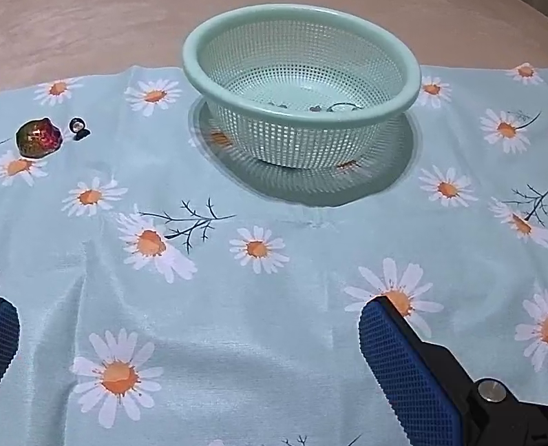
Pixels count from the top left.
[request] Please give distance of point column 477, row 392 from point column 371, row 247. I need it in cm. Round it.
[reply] Approx. 23 centimetres.
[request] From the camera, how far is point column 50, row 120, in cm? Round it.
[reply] Approx. 40 centimetres.
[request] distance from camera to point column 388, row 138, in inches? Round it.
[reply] Approx. 15 inches.
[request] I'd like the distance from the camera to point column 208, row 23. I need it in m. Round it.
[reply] Approx. 0.37 metres.
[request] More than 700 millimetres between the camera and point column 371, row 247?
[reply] No.
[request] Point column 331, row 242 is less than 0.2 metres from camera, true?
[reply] No.
